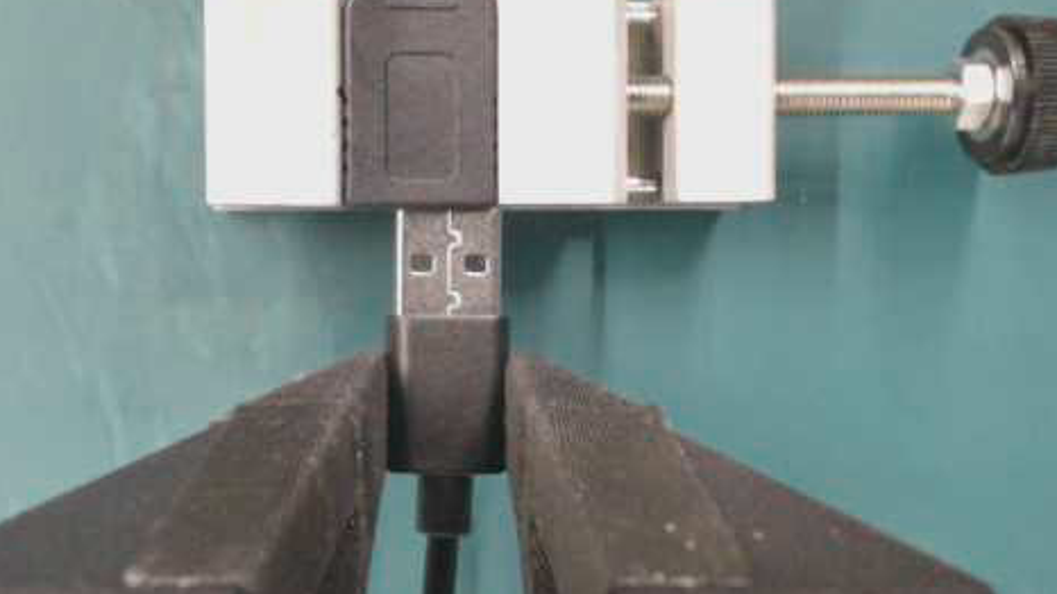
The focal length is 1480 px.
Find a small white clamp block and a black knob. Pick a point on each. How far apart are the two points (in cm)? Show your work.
Small white clamp block: at (273, 23), depth ≈ 14.6 cm
Black knob: at (1035, 130), depth ≈ 16.4 cm
Offset in the image plane ≈ 8.3 cm
Depth offset = 16.4 - 14.6 = 1.8 cm
Distance = √(offset in the image plane² + depth offset²) = √(8.3² + 1.8²) = 8.5 cm
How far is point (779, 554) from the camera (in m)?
0.089
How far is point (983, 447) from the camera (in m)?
0.189
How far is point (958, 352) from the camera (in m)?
0.188
